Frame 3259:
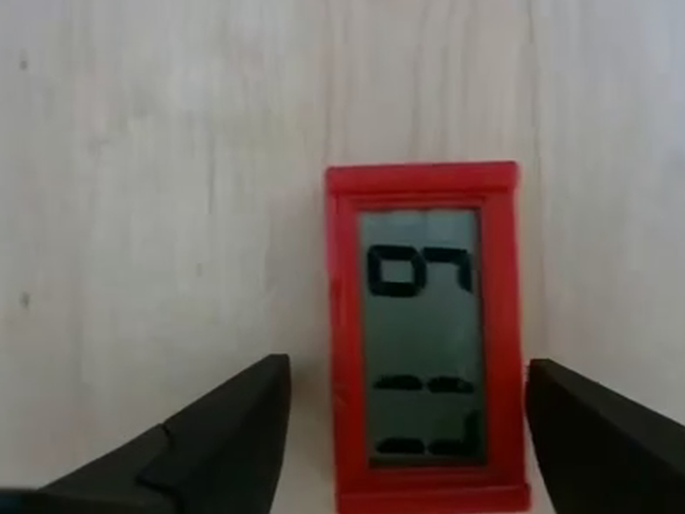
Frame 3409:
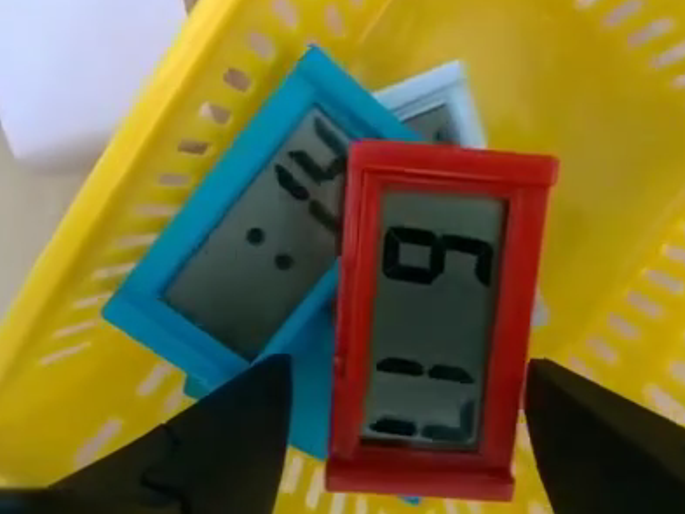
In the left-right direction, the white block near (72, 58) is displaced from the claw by 65 millimeters to the left.
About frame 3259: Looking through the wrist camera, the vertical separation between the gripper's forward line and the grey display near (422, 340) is 11 millimeters up.
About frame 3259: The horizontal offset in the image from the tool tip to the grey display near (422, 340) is 2 millimeters to the right.
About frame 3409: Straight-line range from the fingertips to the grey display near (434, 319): 17 millimeters.
